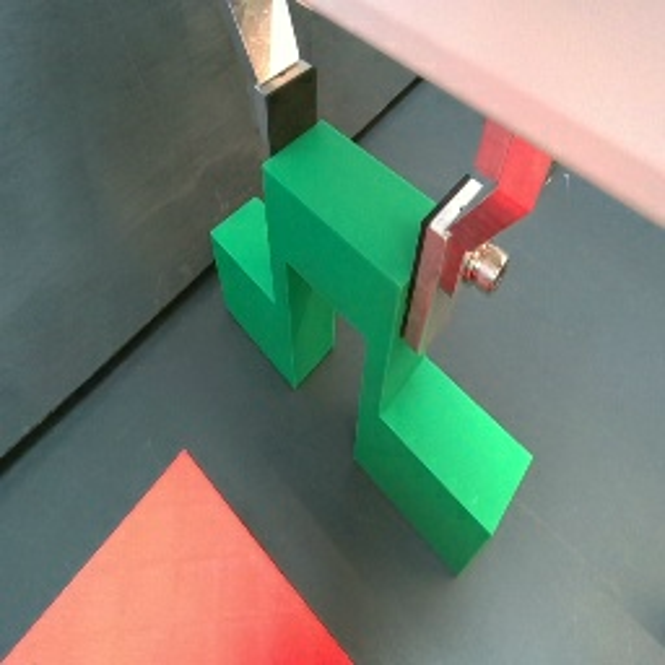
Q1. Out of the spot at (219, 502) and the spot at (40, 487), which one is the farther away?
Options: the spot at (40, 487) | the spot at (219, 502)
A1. the spot at (40, 487)

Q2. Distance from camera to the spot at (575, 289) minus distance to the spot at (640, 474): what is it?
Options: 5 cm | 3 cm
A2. 5 cm

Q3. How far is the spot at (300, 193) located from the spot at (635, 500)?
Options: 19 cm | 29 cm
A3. 19 cm

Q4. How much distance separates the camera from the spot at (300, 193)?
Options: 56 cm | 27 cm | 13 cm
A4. 13 cm

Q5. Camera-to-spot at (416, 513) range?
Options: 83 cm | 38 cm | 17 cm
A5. 17 cm

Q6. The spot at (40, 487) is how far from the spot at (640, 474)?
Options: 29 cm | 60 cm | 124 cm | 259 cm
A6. 29 cm

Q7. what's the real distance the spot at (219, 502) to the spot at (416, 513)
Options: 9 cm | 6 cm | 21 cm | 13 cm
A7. 9 cm

